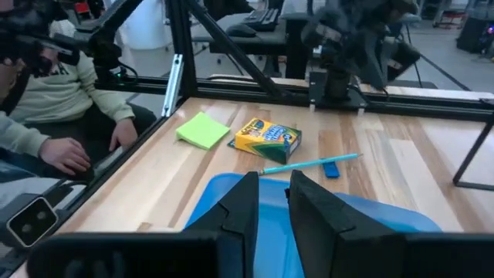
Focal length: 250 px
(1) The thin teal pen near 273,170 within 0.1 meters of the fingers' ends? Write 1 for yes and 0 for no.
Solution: 0
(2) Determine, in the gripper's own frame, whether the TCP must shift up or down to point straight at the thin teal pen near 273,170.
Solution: down
